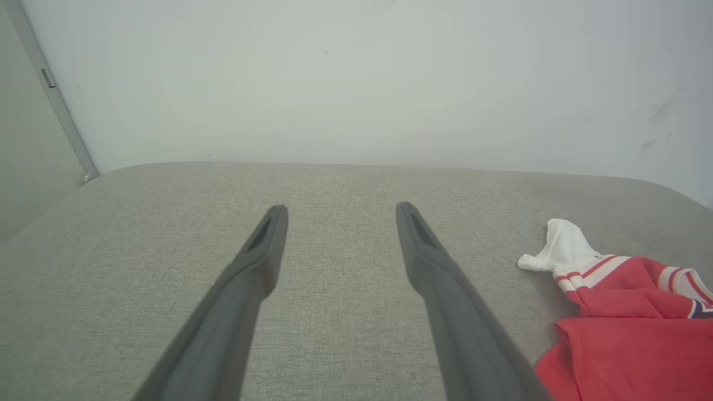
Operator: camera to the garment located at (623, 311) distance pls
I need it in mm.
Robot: About 209 mm
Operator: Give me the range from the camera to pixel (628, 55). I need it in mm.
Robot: About 557 mm
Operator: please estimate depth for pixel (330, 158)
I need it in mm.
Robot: About 641 mm
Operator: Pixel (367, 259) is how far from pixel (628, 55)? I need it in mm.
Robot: About 742 mm
